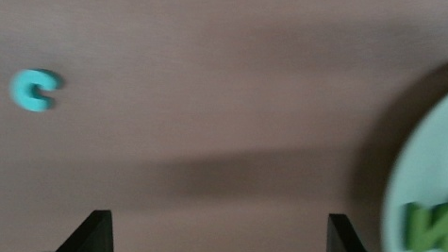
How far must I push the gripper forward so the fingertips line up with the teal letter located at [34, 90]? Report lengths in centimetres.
6.2 cm
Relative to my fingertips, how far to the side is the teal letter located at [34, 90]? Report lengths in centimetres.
left: 11.7 cm
